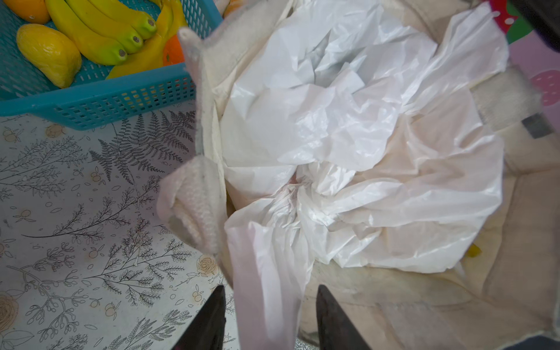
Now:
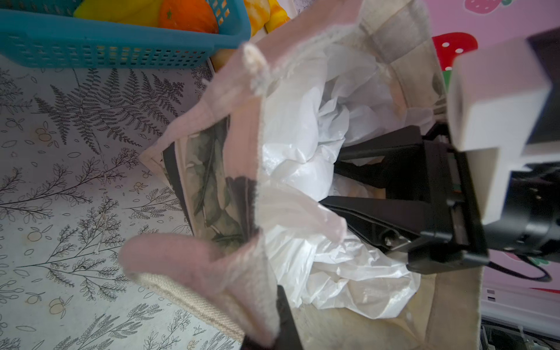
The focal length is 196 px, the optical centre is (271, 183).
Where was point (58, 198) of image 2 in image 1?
[107, 223]
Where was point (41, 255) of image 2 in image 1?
[98, 268]
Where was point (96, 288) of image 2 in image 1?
[137, 295]
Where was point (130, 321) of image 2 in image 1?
[166, 325]
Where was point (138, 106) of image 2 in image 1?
[160, 139]
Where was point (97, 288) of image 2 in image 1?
[138, 295]
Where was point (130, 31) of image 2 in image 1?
[126, 80]
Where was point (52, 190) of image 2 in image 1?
[103, 217]
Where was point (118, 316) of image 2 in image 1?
[155, 320]
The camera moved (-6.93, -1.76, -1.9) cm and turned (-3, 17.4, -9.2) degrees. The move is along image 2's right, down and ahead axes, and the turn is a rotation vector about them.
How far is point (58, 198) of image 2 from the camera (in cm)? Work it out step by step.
Match in image 1: (107, 223)
Lens distortion: small
Corrected for the turn = (107, 223) rotated by (3, -17.4, 9.2) degrees = (-39, 183)
Shift in x = -39 - 58 = -97 px
Pixels from centre = -39 - 271 = -310 px
Depth = (focal length · move right - pixels from centre · move ahead) / shift = (196 · (-6.93) - (-310) · (-1.9)) / (-97) = (-1358.28 - 589) / (-97) = -1947.28 / (-97) = 20.1 cm
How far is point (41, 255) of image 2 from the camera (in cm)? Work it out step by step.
Match in image 1: (98, 268)
Lens distortion: small
Corrected for the turn = (98, 268) rotated by (3, -17.4, 9.2) degrees = (-65, 245)
Shift in x = -65 - 41 = -106 px
Pixels from centre = -65 - 271 = -336 px
Depth = (focal length · move right - pixels from centre · move ahead) / shift = (196 · (-6.93) - (-336) · (-1.9)) / (-106) = (-1358.28 - 638.4) / (-106) = -1996.68 / (-106) = 18.8 cm
